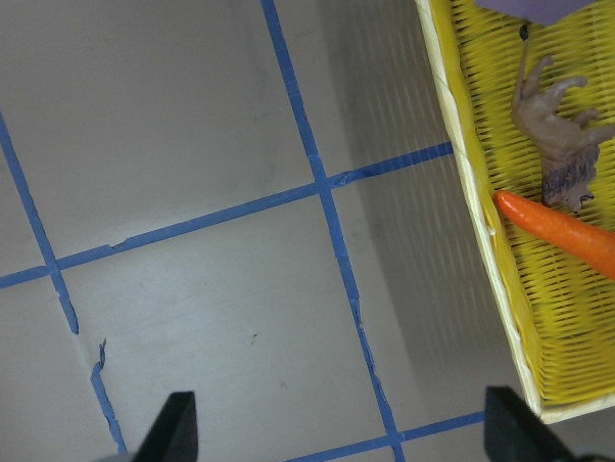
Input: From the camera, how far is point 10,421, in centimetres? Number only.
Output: 42.9
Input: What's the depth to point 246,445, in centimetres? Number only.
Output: 42.8
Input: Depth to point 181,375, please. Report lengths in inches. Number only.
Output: 16.4
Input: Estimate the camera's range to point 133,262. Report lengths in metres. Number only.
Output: 0.401
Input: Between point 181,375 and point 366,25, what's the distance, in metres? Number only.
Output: 0.330
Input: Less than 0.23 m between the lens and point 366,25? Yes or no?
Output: no
